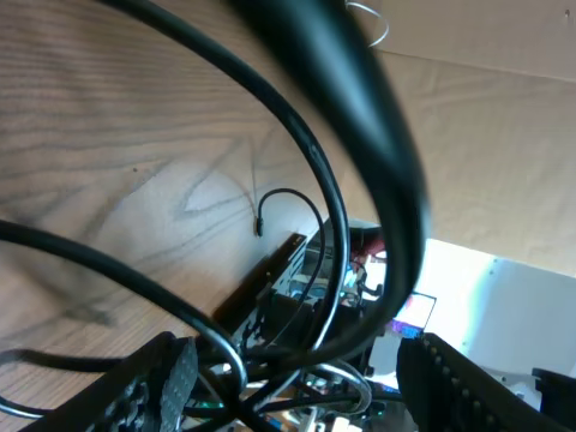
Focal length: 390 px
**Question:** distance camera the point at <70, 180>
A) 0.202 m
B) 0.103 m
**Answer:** A) 0.202 m

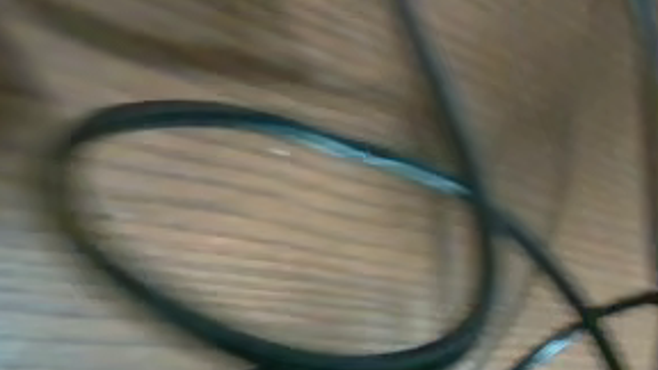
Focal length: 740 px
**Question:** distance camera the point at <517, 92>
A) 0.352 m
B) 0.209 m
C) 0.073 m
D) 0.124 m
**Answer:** B) 0.209 m

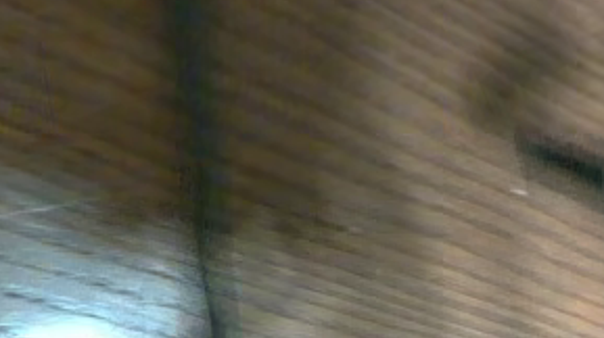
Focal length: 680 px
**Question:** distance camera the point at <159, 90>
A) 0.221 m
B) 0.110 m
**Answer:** B) 0.110 m

